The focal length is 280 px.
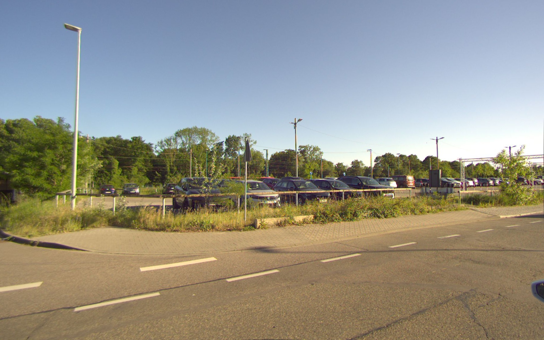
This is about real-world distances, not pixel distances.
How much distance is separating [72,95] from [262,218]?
10966mm

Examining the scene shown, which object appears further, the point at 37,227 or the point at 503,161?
the point at 503,161

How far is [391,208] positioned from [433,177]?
38.1 ft

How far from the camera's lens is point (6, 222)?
10.2m

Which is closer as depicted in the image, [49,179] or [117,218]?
[117,218]

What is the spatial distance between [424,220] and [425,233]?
2.61m

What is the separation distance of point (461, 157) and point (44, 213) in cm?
3539

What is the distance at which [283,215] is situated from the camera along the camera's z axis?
371 inches

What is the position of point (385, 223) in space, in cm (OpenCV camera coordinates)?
(371, 163, 927)

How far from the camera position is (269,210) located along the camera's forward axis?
9.92 meters

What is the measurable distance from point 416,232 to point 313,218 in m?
3.40

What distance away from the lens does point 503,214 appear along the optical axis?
448 inches

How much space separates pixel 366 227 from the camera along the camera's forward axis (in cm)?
854

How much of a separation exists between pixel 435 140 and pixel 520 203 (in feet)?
120

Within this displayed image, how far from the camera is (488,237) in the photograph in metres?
6.72

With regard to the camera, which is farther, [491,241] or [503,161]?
[503,161]

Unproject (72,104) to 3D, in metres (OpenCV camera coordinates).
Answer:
(-9.37, -3.01, 12.95)

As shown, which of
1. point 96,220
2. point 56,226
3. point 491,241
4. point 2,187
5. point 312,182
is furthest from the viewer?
point 2,187

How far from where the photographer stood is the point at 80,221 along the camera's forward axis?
9760mm

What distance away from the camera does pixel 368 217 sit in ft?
33.7

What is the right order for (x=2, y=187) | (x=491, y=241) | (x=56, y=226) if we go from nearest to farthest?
(x=491, y=241) → (x=56, y=226) → (x=2, y=187)

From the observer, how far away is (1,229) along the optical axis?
9.62 metres

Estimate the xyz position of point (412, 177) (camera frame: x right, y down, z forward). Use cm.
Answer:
(1833, 66, 3706)
